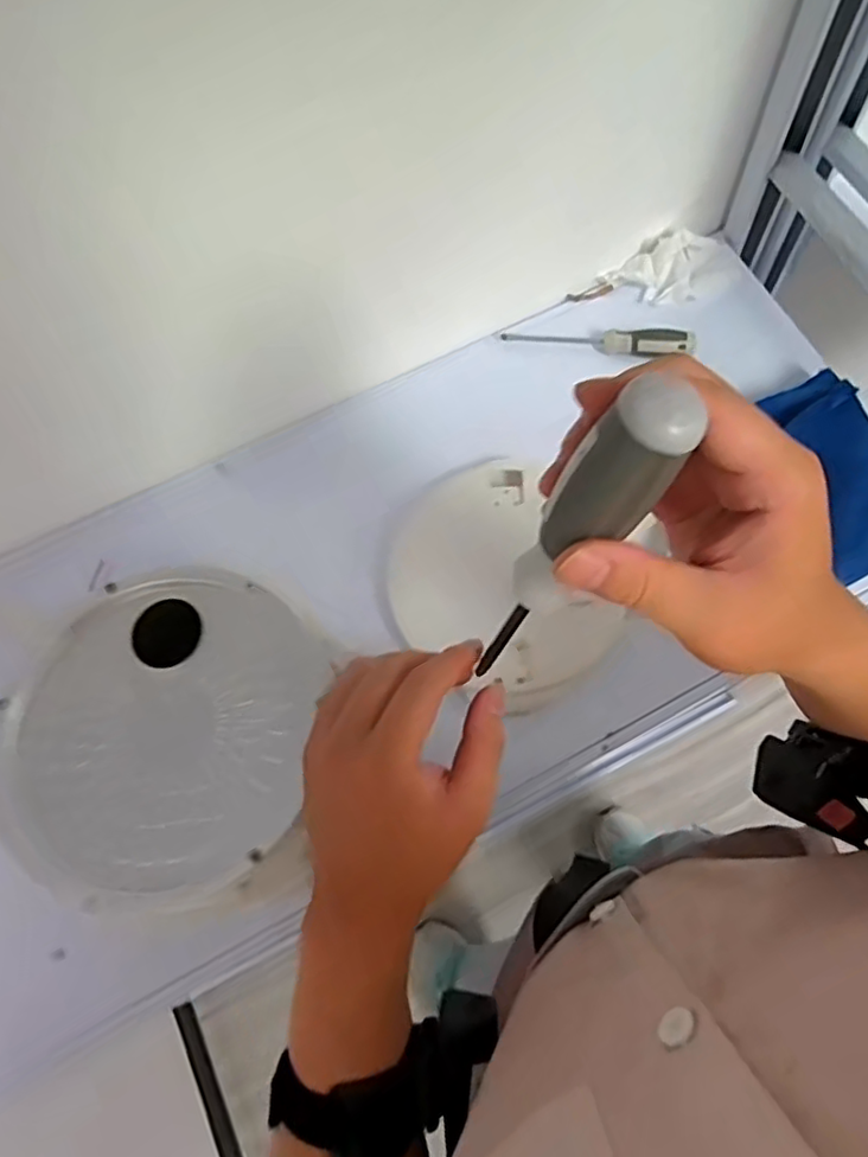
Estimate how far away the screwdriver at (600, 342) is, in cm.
70.7
